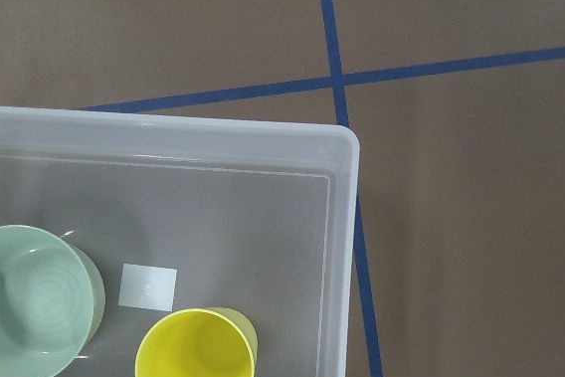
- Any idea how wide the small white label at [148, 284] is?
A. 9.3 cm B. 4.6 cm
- B
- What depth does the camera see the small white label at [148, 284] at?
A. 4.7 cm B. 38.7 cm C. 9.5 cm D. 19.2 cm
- B
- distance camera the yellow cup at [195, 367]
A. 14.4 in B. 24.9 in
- A
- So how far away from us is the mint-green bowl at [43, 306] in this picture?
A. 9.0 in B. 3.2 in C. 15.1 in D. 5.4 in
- C
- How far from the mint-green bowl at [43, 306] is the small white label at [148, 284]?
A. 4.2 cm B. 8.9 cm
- B
